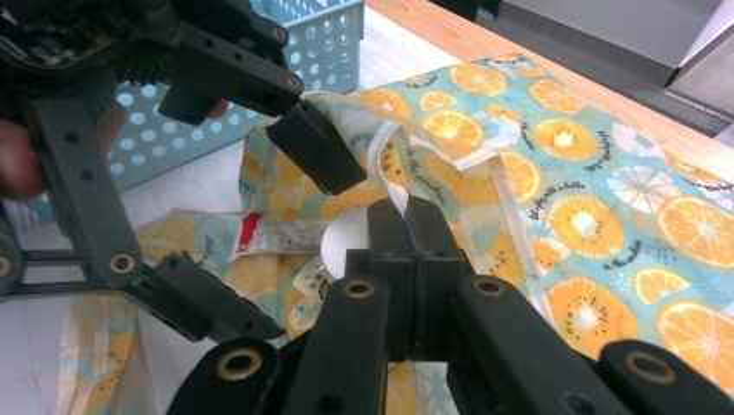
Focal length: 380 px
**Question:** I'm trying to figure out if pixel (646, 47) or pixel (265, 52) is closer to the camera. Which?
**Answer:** Of pixel (646, 47) and pixel (265, 52), nearest the camera position is pixel (265, 52).

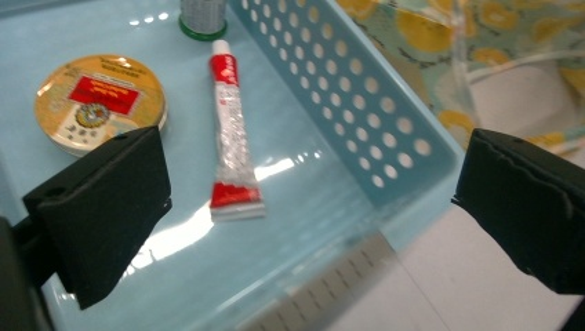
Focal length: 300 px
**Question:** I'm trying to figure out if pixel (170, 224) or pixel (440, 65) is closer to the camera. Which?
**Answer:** Of pixel (170, 224) and pixel (440, 65), nearest the camera position is pixel (170, 224).

